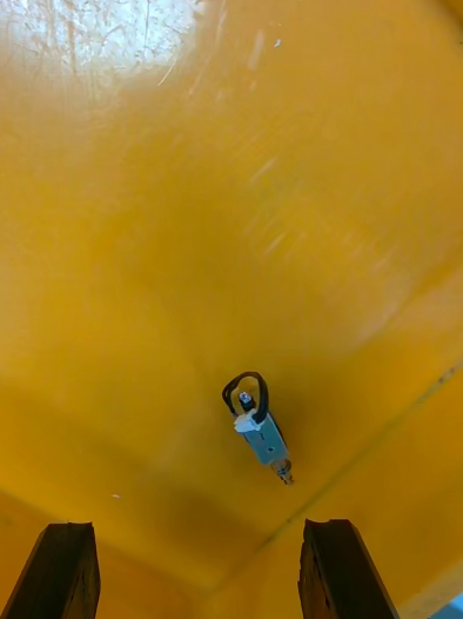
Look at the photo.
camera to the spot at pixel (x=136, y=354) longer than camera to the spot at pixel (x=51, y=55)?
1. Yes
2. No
1. Yes

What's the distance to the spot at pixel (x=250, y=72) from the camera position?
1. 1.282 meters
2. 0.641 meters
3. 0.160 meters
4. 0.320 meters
3. 0.160 meters

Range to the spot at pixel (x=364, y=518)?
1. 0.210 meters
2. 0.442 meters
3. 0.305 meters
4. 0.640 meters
1. 0.210 meters

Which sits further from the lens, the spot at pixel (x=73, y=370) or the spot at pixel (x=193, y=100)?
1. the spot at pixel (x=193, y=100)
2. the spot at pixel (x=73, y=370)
2. the spot at pixel (x=73, y=370)

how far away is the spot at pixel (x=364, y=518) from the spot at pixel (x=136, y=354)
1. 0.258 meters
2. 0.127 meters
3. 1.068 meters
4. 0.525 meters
2. 0.127 meters

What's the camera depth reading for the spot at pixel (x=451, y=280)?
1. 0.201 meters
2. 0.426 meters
1. 0.201 meters

